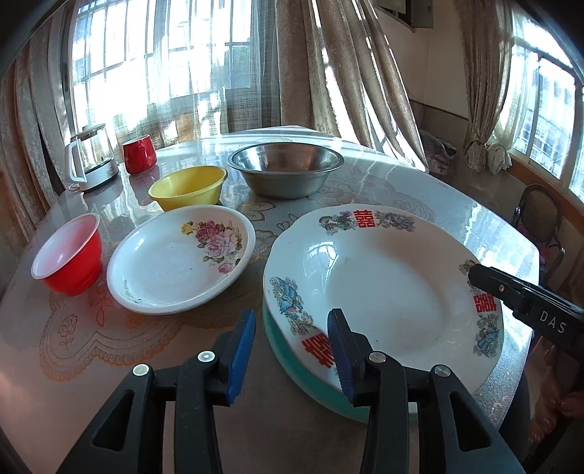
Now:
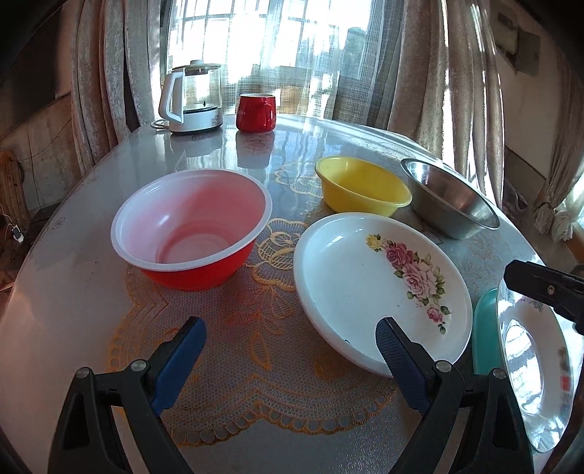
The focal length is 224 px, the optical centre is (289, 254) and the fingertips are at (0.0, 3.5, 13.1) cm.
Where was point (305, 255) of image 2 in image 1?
[117, 256]
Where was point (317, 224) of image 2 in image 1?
[134, 231]
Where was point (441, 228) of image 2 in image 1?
[278, 195]
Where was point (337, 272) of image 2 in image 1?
[149, 258]
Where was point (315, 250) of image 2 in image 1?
[129, 250]
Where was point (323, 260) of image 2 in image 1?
[138, 254]
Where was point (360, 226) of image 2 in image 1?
[173, 220]
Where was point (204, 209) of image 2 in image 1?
[82, 244]
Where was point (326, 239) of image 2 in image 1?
[141, 239]
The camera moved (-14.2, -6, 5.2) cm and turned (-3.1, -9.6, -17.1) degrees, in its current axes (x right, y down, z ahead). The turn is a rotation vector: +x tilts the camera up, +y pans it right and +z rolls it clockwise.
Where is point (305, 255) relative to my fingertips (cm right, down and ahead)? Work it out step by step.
In image 1: (117, 256)
Lens distortion: too large to triangulate
Estimated depth ≈ 15.2 cm
Right of the camera = (x − centre x) × depth / focal length = (305 − 289) × 15.2 / 224 = 1.1 cm
Down from the camera = (y − centre y) × depth / focal length = (255 − 254) × 15.2 / 224 = 0.1 cm
From the fingertips = (right, down, depth) − fingertips = (1.1, 0.1, 15.2) − (0.0, 3.5, 13.1) = (1.1, -3.4, 2.1) cm
Between the fingers? no
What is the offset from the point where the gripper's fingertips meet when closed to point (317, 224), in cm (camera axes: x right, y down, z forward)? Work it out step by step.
In image 1: (134, 231)
Lens distortion: too large to triangulate
Estimated depth ≈ 17.6 cm
Right of the camera = (x − centre x) × depth / focal length = (317 − 289) × 17.6 / 224 = 2.2 cm
Down from the camera = (y − centre y) × depth / focal length = (224 − 254) × 17.6 / 224 = -2.4 cm
From the fingertips = (right, down, depth) − fingertips = (2.2, -2.4, 17.6) − (0.0, 3.5, 13.1) = (2.2, -5.9, 4.5) cm
Between the fingers? no
